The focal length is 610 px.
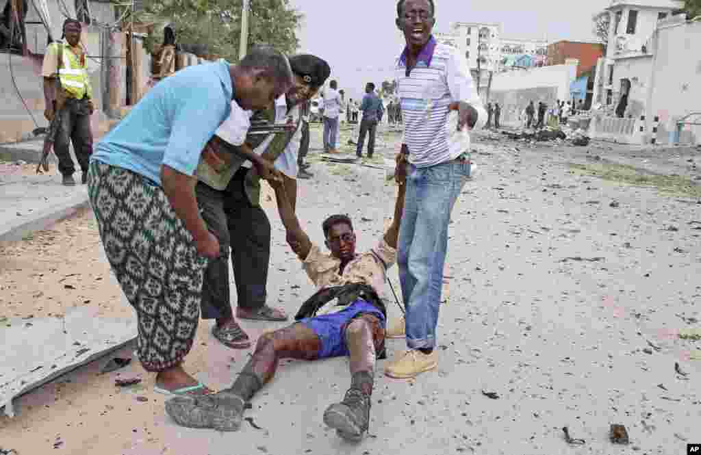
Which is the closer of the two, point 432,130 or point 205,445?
point 205,445

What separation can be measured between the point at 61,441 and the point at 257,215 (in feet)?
5.37

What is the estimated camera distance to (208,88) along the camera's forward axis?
222cm

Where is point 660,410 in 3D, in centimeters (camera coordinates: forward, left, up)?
(289, -148, -87)

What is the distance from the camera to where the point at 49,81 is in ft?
21.8

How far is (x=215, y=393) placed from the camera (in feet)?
8.54

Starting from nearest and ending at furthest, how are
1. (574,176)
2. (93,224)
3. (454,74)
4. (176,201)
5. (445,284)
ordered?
(176,201)
(454,74)
(445,284)
(93,224)
(574,176)

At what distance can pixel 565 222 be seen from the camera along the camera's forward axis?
7473 mm

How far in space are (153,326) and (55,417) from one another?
0.58 m

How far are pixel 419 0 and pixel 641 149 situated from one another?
22610 mm

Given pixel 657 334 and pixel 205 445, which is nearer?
pixel 205 445

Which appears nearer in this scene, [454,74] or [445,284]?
[454,74]

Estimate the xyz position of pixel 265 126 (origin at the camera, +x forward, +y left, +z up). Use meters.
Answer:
(3.21, 0.45, 0.54)

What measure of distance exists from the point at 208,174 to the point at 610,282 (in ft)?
11.6

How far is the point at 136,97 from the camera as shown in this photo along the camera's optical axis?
1866 centimetres

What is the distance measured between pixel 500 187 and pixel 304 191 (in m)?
3.53

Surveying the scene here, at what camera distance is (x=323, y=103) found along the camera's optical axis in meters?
14.2

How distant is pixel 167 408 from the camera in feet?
8.33

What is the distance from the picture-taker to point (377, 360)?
335cm

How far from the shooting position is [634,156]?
19.9m

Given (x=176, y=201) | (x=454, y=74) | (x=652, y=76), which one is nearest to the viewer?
(x=176, y=201)

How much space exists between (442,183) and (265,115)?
1014 mm

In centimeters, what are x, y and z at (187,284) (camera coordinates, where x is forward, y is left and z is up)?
(253, 68, -24)
